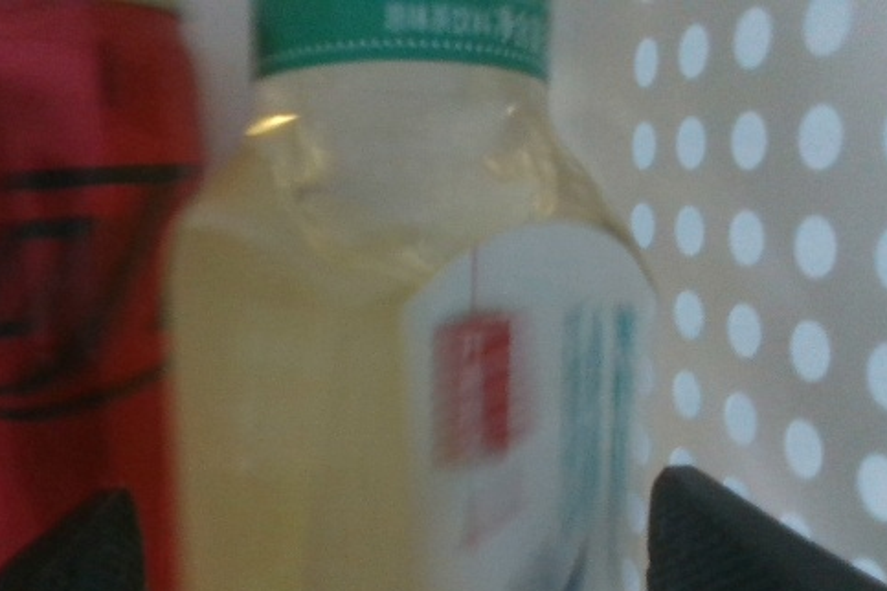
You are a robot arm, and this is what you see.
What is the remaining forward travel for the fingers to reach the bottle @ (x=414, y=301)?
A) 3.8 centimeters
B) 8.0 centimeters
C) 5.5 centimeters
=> B
